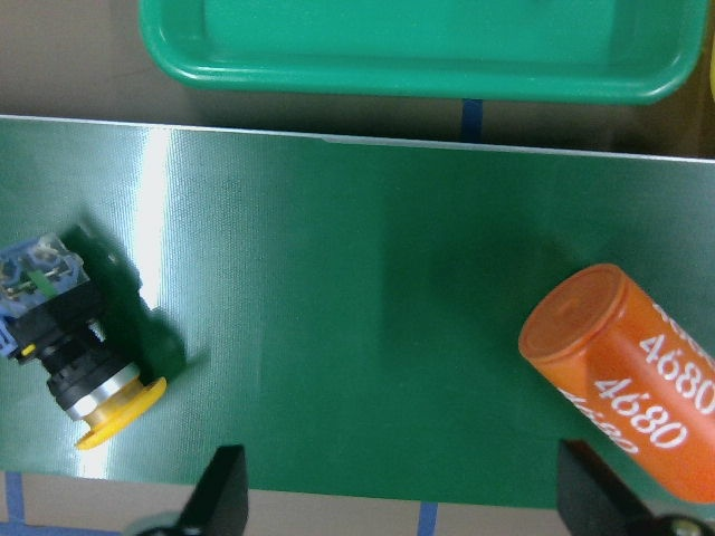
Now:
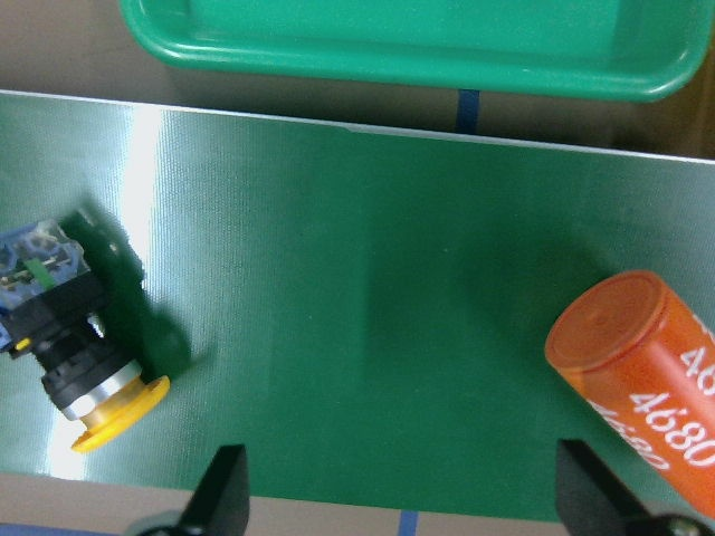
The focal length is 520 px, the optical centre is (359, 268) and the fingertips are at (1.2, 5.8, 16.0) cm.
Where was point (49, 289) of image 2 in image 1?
[52, 298]
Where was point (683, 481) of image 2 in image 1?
[652, 464]
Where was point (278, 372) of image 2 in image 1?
[269, 372]
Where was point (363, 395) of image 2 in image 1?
[351, 391]
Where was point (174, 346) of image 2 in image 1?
[171, 349]
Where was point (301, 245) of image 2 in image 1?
[292, 252]
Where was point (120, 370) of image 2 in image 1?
[119, 371]
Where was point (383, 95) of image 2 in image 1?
[390, 107]
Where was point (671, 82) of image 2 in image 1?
[667, 84]
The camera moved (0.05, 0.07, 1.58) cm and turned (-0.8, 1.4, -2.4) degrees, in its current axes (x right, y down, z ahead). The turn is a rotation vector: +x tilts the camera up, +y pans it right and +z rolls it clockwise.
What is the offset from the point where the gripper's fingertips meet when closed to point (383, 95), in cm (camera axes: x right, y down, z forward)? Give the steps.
In image 1: (390, 107)
Lens distortion: small
Without the rotation = (390, 107) rotated by (0.8, -1.4, 2.4) degrees = (384, 100)
Shift in y = 100 - 95 = 5 px, too small to triangulate
Depth ~ 24.6 cm
Right of the camera = (x - centre x) * depth / focal length = (383 - 359) * 24.6 / 520 = 1.1 cm
Down from the camera = (y - centre y) * depth / focal length = (95 - 268) * 24.6 / 520 = -8.2 cm
From the fingertips = (right, down, depth) - fingertips = (1.1, -8.2, 24.6) - (1.2, 5.8, 16.0) = (-0.1, -14.0, 8.6) cm
Would closing now pinch that exact spot? no
